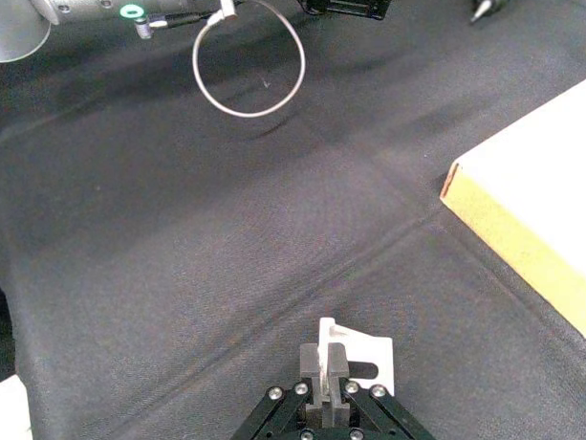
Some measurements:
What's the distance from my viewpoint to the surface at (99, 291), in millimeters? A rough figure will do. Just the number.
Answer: 239
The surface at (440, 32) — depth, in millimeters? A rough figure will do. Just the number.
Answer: 358
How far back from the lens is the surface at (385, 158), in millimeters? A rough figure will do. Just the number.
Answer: 281
